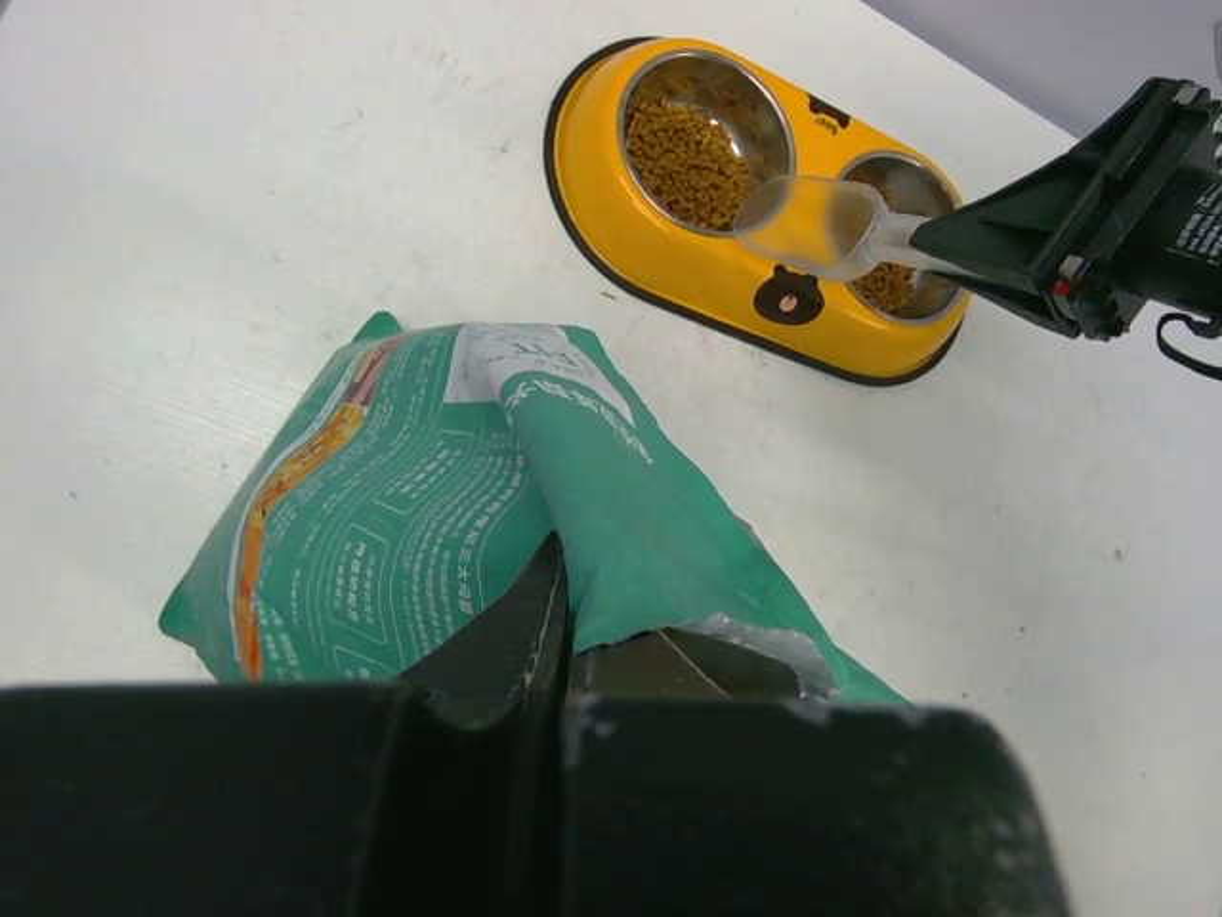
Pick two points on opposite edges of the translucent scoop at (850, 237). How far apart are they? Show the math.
Real size: about 5.5 cm
Edges: (845, 279), (857, 182)
Apparent size = sqrt((857 - 845)^2 + (279 - 182)^2) = 98 px
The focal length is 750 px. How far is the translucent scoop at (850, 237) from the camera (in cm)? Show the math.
Distance from the camera = focal length * real size / apparent size = 750 * 5.5 / 98 = 42.1 cm
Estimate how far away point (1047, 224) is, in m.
0.350
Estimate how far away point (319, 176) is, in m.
0.477
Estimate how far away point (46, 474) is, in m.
0.408
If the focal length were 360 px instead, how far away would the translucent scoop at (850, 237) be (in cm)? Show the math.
Distance from the camera = focal length * real size / apparent size = 360 * 5.5 / 98 = 20.2 cm
